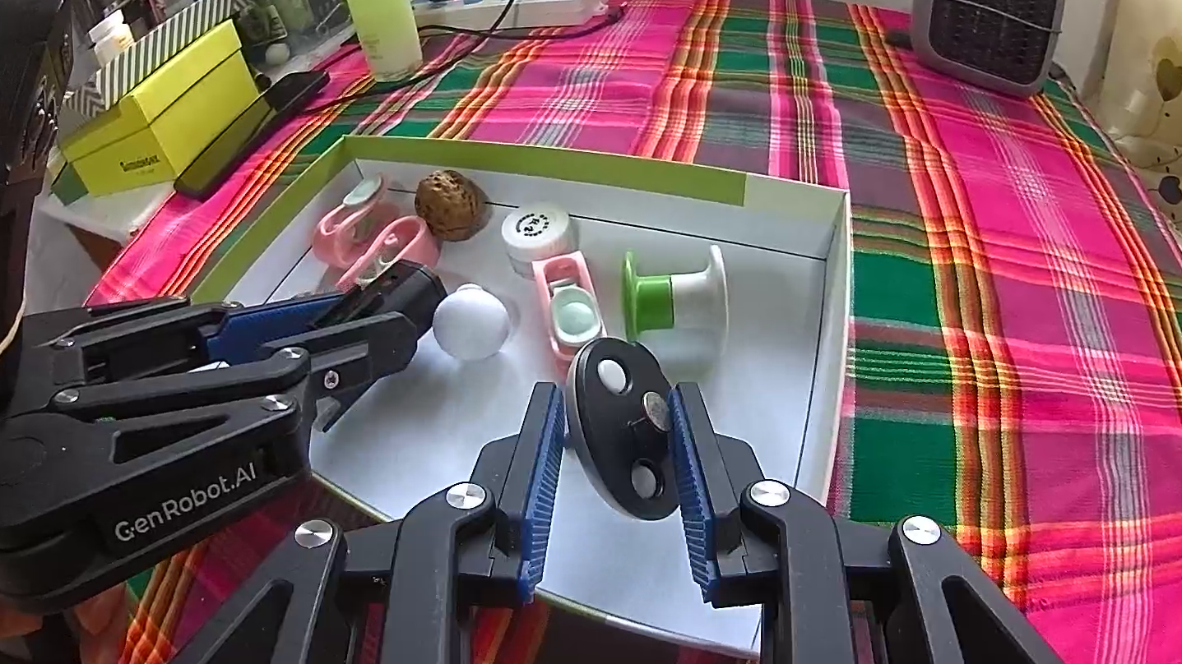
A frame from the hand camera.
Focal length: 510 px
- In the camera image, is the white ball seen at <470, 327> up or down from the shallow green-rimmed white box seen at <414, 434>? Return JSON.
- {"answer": "up"}
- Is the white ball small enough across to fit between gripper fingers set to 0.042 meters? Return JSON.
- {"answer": true}
